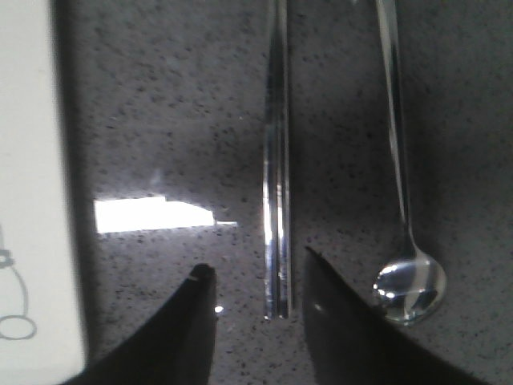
Query: Is the spoon seen at column 410, row 284 left or right of the gripper, and by how much?
A. right by 7.5 cm
B. left by 7.5 cm
Result: A
Query: if the hand moves 2.9 cm straight ahead, does it still fall short of the spoon seen at column 410, row 284
A. Yes
B. No
Result: A
